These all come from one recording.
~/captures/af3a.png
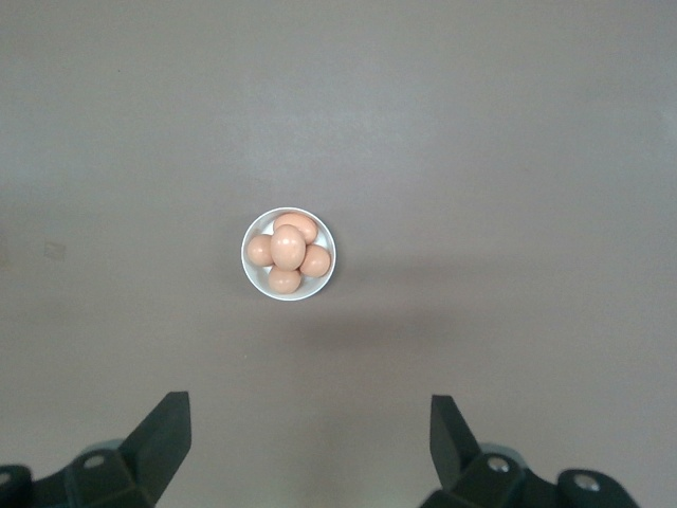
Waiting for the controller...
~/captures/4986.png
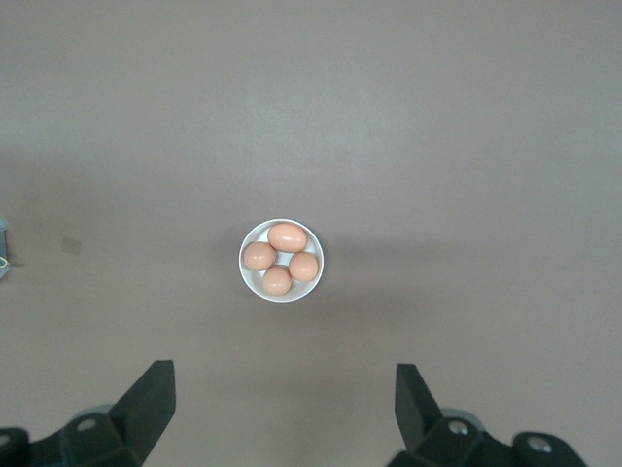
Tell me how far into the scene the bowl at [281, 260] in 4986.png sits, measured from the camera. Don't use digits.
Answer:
five hundred sixty-nine millimetres
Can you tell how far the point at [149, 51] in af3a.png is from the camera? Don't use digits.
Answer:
five hundred twenty-six millimetres
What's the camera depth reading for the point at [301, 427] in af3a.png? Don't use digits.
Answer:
six hundred three millimetres
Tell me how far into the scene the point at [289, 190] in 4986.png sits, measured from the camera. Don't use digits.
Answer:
five hundred sixty-one millimetres
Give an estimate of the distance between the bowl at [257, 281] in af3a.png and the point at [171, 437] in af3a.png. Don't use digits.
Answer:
four hundred one millimetres
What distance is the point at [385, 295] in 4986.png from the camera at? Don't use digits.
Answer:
five hundred eighty millimetres
